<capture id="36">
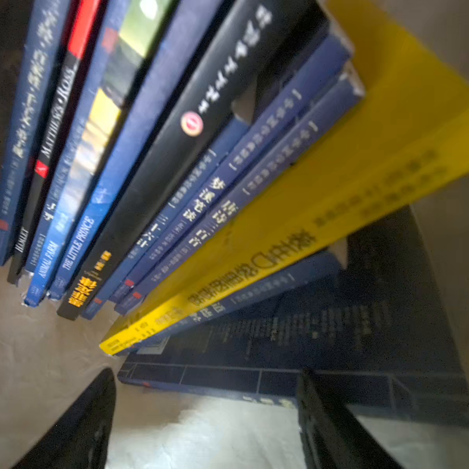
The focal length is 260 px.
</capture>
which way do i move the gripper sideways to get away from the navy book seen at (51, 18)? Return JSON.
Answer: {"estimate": "right"}
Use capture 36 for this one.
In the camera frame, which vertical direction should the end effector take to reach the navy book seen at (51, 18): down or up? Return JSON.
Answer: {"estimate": "up"}
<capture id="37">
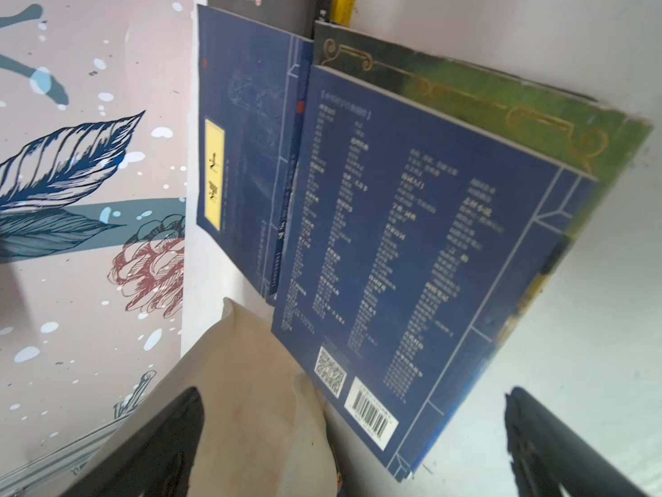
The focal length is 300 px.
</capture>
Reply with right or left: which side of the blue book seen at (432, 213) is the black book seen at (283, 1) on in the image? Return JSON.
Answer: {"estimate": "left"}
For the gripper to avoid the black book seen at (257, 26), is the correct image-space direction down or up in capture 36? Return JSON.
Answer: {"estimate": "down"}
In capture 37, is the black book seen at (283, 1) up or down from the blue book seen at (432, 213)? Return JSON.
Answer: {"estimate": "up"}
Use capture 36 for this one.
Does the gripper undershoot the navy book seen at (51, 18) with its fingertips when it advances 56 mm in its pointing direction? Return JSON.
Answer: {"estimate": false}
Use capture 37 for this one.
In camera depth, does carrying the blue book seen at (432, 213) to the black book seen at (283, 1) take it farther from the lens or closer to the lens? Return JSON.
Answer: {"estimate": "farther"}
